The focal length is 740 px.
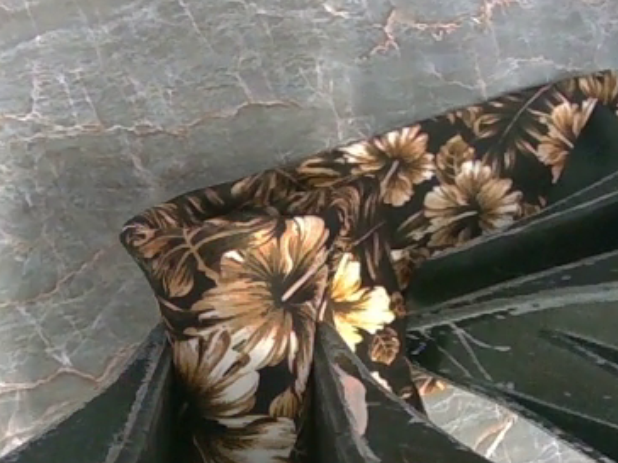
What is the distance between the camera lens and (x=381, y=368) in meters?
0.16

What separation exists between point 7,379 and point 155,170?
60 millimetres

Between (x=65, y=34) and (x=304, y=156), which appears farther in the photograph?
(x=304, y=156)

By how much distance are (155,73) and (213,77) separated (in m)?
0.01

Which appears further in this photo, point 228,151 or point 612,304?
point 228,151

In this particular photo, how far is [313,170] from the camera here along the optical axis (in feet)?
0.59

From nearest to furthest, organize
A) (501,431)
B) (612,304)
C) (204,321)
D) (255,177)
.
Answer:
(204,321)
(612,304)
(255,177)
(501,431)

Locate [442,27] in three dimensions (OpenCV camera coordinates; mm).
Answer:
(36, -55, 204)

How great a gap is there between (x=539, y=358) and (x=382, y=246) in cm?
4.1

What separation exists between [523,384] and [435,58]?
9.0 cm

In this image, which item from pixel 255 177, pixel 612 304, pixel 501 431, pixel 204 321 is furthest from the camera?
pixel 501 431

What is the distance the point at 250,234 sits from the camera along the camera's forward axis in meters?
0.11

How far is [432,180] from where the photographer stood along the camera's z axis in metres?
0.20

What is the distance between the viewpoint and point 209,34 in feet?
0.59

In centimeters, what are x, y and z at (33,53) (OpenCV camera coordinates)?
(-6.3, -4.1, 16.3)

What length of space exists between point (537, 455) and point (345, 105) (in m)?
0.12

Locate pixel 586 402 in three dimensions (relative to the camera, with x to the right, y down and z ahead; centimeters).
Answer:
(6.0, 3.7, 16.3)

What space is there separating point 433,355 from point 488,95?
8.0 cm

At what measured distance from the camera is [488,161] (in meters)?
0.20

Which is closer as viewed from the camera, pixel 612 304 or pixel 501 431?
pixel 612 304

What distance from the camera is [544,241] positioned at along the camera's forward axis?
0.17m

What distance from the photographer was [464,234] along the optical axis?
7.91 inches

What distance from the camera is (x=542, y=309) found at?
0.15 metres
